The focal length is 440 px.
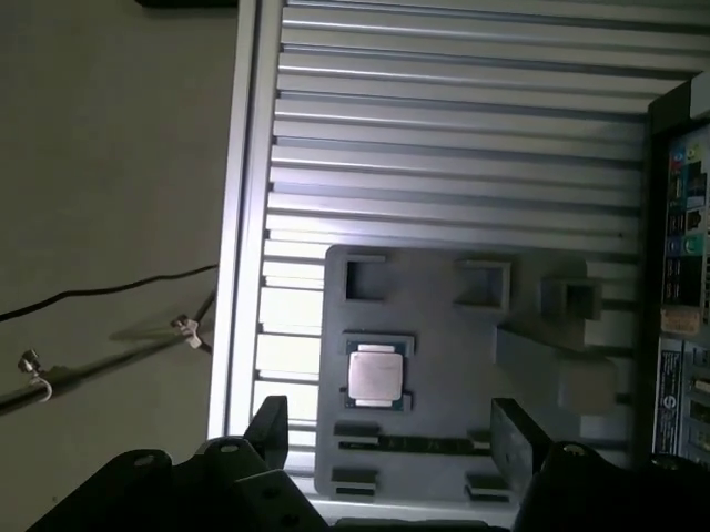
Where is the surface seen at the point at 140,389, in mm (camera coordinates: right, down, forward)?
(-588, 323, 1186)

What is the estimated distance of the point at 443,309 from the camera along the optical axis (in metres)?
0.362

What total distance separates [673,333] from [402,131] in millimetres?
267

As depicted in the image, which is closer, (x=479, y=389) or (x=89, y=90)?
(x=479, y=389)

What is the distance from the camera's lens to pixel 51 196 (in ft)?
3.878

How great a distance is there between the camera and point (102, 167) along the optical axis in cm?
118.3

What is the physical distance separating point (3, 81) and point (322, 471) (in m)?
1.423

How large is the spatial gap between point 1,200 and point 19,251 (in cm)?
14.7

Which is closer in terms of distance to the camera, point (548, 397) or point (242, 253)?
point (548, 397)

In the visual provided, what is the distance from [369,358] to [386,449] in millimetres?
71

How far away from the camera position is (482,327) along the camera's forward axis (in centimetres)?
36.2

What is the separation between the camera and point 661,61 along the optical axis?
368 millimetres

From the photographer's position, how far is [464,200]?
37.0 centimetres

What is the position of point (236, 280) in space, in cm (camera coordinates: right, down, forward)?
(-10.1, 0.8, 37.1)

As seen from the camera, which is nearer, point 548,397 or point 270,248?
point 548,397

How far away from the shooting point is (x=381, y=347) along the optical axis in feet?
1.145

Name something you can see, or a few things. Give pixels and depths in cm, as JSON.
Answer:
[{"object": "cpu", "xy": [375, 376], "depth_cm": 34.7}]

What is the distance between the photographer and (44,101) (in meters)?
1.185
